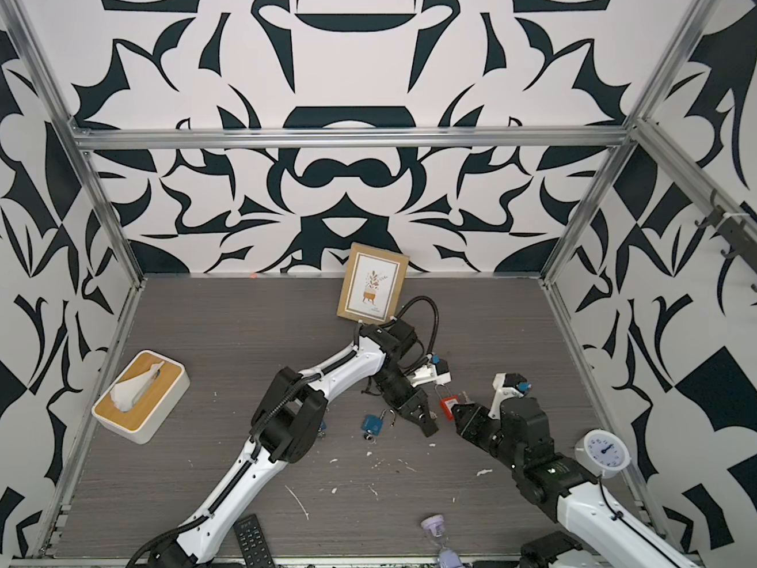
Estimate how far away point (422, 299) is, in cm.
93.8
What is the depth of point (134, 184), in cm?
105.5
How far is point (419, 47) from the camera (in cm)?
83.0
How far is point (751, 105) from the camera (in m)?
0.703
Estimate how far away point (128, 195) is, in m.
1.082
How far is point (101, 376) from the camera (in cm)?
109.3
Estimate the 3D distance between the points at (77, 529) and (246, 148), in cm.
86.3
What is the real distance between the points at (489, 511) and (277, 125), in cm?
90.5
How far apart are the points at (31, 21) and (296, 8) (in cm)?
48.3
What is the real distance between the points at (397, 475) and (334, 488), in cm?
13.1
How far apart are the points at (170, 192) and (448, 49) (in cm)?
69.2
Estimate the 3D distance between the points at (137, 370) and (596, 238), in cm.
114.6
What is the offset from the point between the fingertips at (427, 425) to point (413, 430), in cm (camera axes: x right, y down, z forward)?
-3.0, 1.0, 0.0
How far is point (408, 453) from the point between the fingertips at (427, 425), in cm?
7.4
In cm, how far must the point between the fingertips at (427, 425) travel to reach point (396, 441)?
7.5
